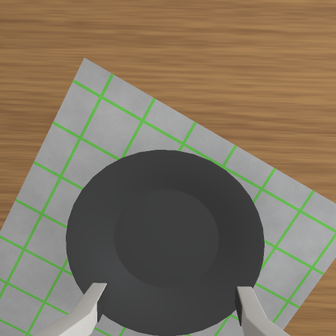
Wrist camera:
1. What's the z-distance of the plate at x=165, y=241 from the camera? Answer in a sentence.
Its depth is about 26.2 centimeters.
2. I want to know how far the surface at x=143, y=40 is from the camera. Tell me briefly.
23.7 centimeters from the camera.
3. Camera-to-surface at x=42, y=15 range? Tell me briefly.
24.0 centimeters from the camera.
